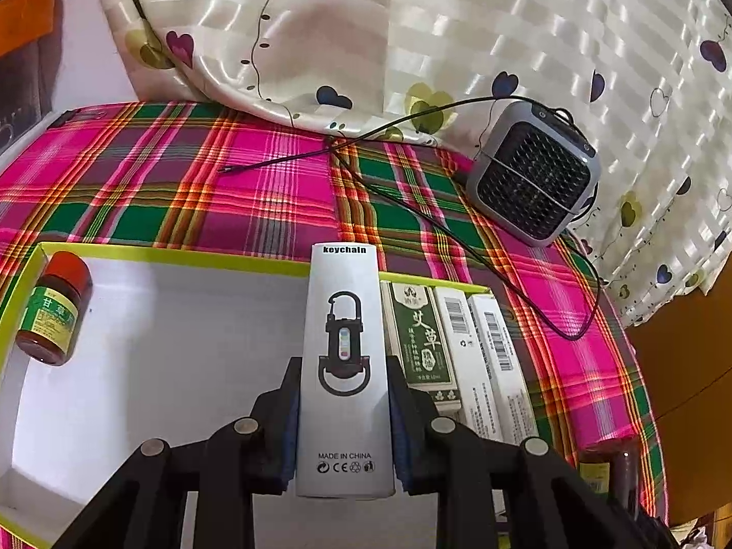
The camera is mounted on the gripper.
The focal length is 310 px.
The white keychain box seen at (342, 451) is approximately 2.9 cm in width.
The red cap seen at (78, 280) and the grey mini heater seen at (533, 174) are 36.1 cm apart.
